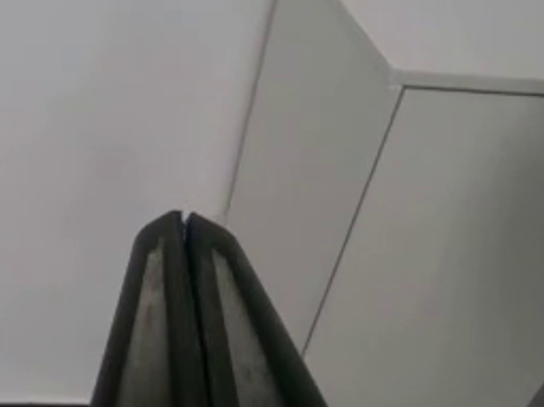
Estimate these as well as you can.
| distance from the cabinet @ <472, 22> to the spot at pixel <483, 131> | 7.9 centimeters |
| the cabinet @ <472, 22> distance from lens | 45.4 centimeters |
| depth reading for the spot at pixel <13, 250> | 69.4 centimeters |
